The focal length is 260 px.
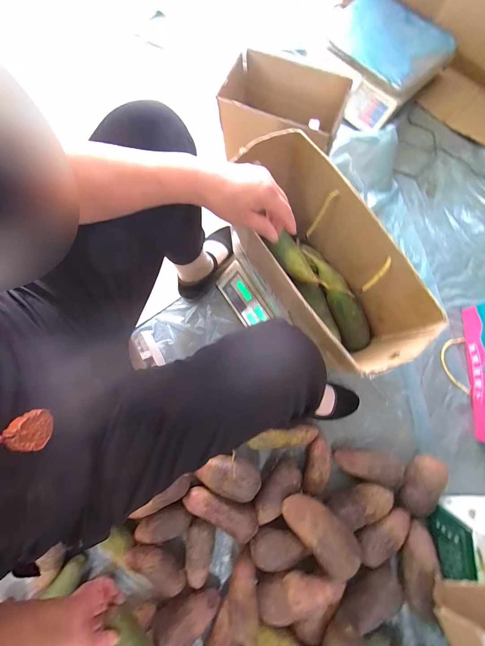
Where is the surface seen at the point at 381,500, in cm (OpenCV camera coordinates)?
(30.5, 38.9, 56.8)

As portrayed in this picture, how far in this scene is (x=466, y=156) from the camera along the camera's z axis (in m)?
0.805

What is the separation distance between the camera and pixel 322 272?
0.522 metres

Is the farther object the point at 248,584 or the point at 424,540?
the point at 424,540

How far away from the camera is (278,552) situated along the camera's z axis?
543 mm

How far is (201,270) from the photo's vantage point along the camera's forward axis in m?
0.628

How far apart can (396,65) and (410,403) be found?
1.039 metres

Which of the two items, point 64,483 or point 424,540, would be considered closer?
point 64,483

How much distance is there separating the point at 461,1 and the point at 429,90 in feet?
0.952

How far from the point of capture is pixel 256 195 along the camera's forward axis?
0.951 feet

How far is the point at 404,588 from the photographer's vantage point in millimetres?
554

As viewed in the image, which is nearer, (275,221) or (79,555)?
(275,221)

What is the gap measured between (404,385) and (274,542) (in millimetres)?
483

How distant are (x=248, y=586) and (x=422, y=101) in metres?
1.412

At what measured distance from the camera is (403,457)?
24.99 inches

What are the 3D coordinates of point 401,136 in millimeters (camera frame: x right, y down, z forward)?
(493, -579, 802)

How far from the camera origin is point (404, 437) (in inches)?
25.19

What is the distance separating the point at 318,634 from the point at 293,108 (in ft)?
3.741

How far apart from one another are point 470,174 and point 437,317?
0.762m

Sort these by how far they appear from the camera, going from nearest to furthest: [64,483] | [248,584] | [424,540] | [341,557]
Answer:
[64,483] < [341,557] < [248,584] < [424,540]

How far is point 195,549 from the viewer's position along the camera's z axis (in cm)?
56.4

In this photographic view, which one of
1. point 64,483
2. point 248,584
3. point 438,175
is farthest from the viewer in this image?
point 438,175

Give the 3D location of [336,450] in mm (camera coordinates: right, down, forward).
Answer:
(231, 313, 632)
